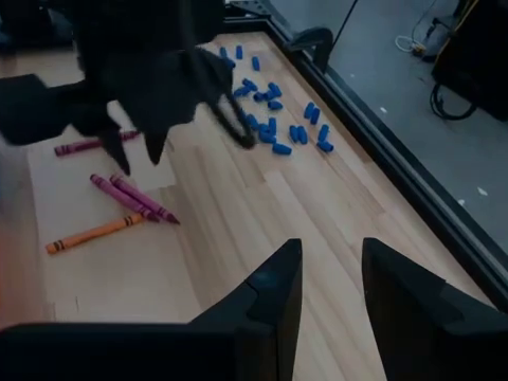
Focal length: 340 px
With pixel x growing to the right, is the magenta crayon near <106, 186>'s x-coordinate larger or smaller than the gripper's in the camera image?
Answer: smaller
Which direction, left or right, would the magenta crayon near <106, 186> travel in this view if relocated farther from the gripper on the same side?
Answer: left
